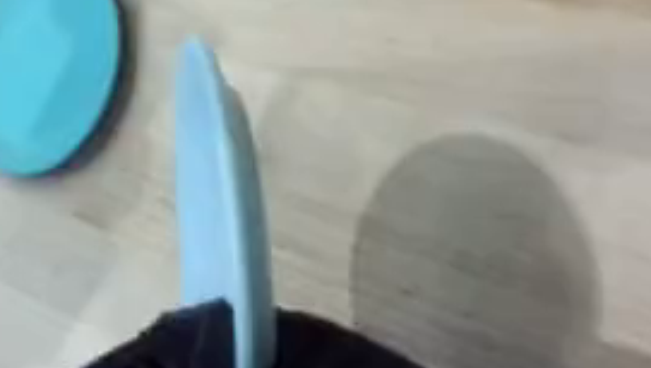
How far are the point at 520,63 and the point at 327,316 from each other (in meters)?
0.120

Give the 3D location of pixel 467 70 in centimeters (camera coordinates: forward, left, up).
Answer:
(34.0, -5.2, 4.2)

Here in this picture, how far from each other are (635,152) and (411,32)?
3.82 inches

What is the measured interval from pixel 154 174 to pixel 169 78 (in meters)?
0.045

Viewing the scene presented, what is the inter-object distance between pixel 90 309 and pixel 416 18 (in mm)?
201

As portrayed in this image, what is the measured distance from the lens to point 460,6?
0.346 m

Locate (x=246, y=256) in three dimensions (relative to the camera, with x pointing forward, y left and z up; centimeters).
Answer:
(17.7, 1.6, -1.5)

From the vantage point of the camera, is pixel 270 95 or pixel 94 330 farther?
pixel 94 330

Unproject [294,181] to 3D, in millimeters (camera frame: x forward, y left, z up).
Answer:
(369, 14, 1)

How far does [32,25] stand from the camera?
453 mm

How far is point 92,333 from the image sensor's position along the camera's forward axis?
40.8 centimetres

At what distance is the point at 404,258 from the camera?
1.117ft

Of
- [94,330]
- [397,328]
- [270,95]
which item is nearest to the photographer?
[397,328]

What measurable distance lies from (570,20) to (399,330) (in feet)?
0.417

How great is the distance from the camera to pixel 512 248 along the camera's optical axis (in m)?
0.322

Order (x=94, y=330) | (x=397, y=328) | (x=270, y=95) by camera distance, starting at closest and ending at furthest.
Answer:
1. (x=397, y=328)
2. (x=270, y=95)
3. (x=94, y=330)

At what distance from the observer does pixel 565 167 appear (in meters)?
0.318

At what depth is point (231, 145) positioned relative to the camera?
19.0cm

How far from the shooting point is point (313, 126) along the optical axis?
1.208 feet

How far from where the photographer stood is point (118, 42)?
1.373 feet

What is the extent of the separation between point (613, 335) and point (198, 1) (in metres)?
0.231

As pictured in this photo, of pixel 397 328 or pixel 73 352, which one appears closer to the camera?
pixel 397 328

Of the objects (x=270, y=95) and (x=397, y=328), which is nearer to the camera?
(x=397, y=328)
